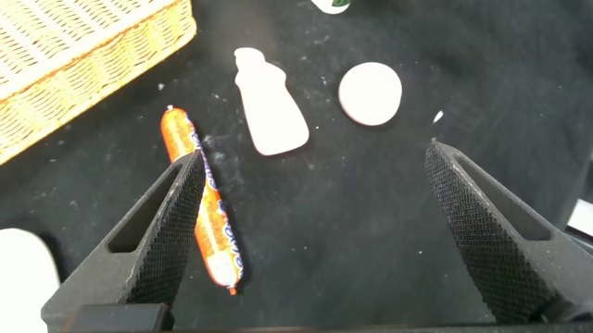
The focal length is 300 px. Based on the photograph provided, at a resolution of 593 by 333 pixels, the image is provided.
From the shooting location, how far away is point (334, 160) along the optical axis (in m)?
0.32

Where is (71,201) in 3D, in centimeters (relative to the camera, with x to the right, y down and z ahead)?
(-18.6, 3.0, 25.2)

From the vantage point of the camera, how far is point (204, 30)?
33.6 cm

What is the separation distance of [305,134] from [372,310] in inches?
6.91

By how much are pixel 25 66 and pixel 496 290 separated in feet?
1.25

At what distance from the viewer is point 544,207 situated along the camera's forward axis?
353 mm

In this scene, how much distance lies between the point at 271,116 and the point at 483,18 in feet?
1.26

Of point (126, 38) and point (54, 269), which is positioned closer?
point (54, 269)

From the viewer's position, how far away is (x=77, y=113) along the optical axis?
10.86 inches

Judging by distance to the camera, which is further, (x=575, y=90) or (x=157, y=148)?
(x=575, y=90)

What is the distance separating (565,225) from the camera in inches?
13.89

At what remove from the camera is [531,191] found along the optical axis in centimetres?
35.7

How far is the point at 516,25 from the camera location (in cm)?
45.3

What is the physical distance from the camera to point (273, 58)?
343mm

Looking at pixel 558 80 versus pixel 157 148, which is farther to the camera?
pixel 558 80

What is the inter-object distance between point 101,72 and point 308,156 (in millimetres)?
206

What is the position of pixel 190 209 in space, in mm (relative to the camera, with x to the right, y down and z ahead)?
(-34, 15, 103)
